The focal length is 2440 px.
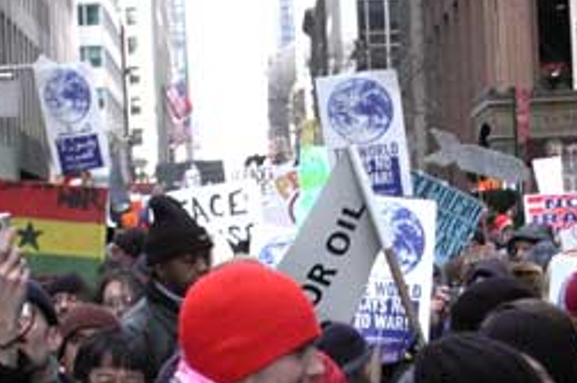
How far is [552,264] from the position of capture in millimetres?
14794

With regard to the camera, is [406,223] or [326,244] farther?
[406,223]

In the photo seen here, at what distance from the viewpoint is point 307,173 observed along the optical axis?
1868 cm

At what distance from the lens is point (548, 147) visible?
199 ft

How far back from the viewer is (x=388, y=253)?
32.5ft

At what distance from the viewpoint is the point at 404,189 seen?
16159mm

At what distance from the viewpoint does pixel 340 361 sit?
8602 millimetres

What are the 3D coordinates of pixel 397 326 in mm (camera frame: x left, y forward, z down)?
(-521, 11696, 647)

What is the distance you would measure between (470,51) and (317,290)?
228 ft

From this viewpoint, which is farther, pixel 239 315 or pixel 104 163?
pixel 104 163

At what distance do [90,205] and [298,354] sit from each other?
10103 mm

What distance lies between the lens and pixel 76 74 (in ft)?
101

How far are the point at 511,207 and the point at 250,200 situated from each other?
1639cm

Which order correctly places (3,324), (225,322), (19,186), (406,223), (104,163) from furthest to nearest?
(104,163), (19,186), (406,223), (3,324), (225,322)

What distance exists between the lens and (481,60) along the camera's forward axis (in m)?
74.4

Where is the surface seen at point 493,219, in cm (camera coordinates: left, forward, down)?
(-275, 3275, 37)

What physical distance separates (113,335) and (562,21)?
69.1m

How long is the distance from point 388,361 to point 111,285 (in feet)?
7.58

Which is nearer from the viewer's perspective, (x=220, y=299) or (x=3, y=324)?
(x=220, y=299)

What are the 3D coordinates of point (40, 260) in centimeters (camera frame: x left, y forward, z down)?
(157, 1539, 43)

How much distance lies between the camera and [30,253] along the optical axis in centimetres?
1542

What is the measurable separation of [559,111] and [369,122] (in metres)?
43.9

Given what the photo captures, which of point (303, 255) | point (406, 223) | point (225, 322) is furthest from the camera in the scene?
point (406, 223)
